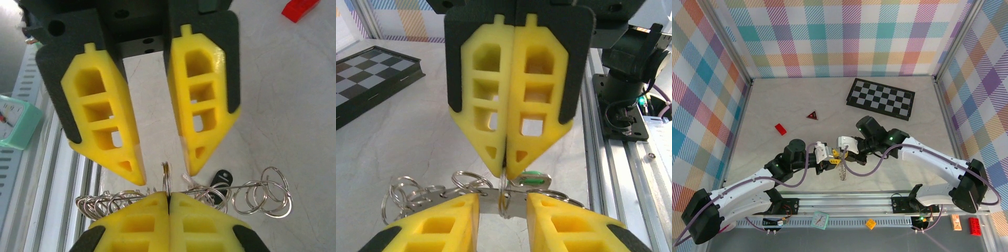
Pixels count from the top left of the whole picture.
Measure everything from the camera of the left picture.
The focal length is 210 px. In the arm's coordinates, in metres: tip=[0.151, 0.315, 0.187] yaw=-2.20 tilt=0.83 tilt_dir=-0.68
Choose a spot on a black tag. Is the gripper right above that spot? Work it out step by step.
Black tag: at (221, 179)
Going straight down, the gripper lands at: (161, 206)
Error right in the image: about 0.076 m
Error up in the image: about 0.032 m
Image right, in the arm's axes = (cos(yaw), sin(yaw)) = (cos(-2.20), sin(-2.20)) = (-0.589, -0.808)
Image up, in the arm's axes = (-sin(yaw), cos(yaw)) = (0.808, -0.589)
Move = error right * image right + error up * image up = 0.076 * (-0.589, -0.808) + 0.032 * (0.808, -0.589) = (-0.019, -0.080) m
New position = tip + move = (0.151, 0.315) + (-0.019, -0.080) = (0.132, 0.235) m
Length of the move = sqrt((-0.019)^2 + (-0.080)^2) = 0.082 m
Lined up (within 0.02 m)? 0.082 >= 0.02, so no
